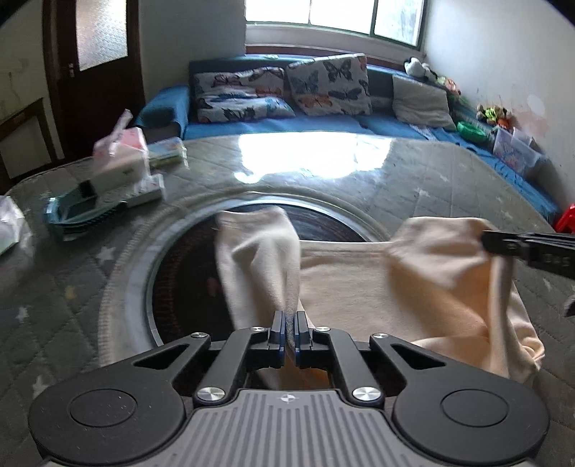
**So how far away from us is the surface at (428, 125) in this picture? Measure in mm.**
1765 mm.

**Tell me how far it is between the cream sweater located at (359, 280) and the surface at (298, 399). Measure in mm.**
200 mm.

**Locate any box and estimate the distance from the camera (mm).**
(122, 162), 297 mm

